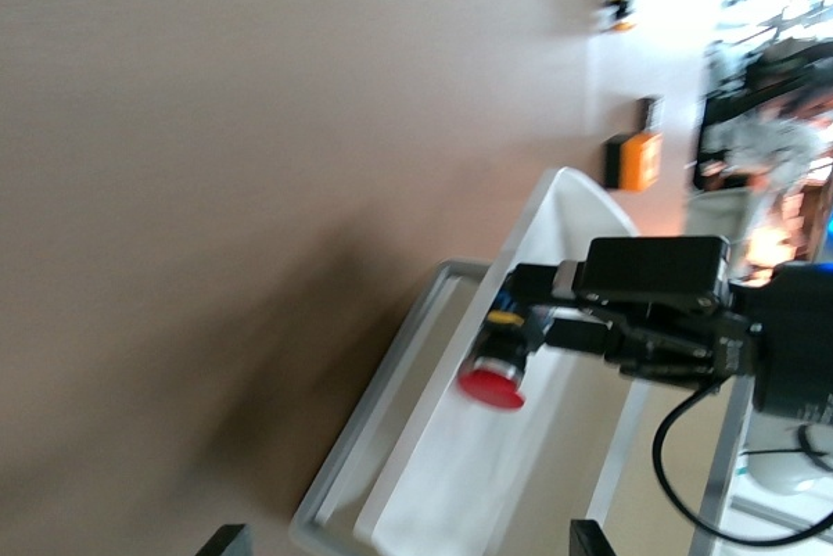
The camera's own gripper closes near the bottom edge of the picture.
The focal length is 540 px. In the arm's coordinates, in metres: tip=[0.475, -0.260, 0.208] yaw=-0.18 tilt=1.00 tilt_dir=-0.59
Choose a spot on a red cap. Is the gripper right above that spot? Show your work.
Red cap: pixel (491, 387)
Spot straight below the gripper: (87, 359)
Error right in the picture ≈ 0.139 m
Error up in the picture ≈ -0.035 m
Picture right, in the arm's axes = (cos(yaw), sin(yaw)) = (cos(-0.18), sin(-0.18)) = (0.984, -0.179)
Picture up, in the arm's axes = (-sin(yaw), cos(yaw)) = (0.179, 0.984)
Move = error right × picture right + error up × picture up = 0.139 × (0.984, -0.179) + (-0.035) × (0.179, 0.984) = (0.131, -0.059) m
Target = tip + move = (0.475, -0.260) + (0.131, -0.059) = (0.606, -0.319) m
Length of the move = √(0.131² + (-0.059)²) = 0.144 m
Lined up (within 0.02 m)? 0.144 ≥ 0.02, so no
